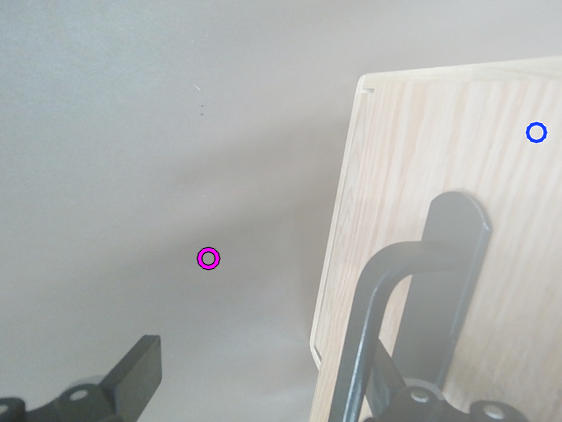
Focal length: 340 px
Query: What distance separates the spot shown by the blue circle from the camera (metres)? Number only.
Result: 0.112
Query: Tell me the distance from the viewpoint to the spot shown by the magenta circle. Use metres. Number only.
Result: 0.367
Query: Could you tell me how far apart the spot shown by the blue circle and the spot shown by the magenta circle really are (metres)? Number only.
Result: 0.312
